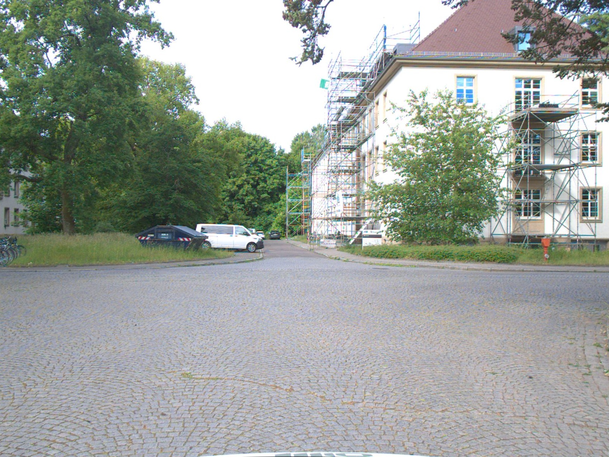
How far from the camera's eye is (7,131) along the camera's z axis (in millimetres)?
43534

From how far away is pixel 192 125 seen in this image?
70848 millimetres

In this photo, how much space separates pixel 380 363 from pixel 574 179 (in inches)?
1496

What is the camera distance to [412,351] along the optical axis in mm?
7939

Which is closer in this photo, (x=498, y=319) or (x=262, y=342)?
(x=262, y=342)

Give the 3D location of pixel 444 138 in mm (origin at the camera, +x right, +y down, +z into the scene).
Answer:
(7350, -4512, 32465)

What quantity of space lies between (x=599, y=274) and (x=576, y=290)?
234 inches

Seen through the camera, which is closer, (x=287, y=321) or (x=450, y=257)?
(x=287, y=321)

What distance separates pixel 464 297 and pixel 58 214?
50.8 m

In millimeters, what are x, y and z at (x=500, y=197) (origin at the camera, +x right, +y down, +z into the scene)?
(12739, -1902, 40301)

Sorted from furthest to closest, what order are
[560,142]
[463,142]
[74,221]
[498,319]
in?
1. [74,221]
2. [560,142]
3. [463,142]
4. [498,319]

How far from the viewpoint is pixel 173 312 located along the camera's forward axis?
1120cm

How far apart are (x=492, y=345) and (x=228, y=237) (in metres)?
37.9

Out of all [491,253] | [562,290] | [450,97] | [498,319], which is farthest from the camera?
[450,97]

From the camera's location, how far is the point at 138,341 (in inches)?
328

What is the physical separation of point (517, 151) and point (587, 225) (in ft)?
27.0

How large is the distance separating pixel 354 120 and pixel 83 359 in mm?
47514

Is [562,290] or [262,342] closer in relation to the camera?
[262,342]

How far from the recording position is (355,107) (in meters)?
46.8

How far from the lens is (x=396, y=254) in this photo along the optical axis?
32702 millimetres

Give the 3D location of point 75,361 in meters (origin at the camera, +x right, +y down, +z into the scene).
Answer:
(-2.63, 1.46, 7.02)

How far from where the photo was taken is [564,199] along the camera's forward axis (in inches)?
1604

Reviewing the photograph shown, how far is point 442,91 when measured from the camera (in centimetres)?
3671
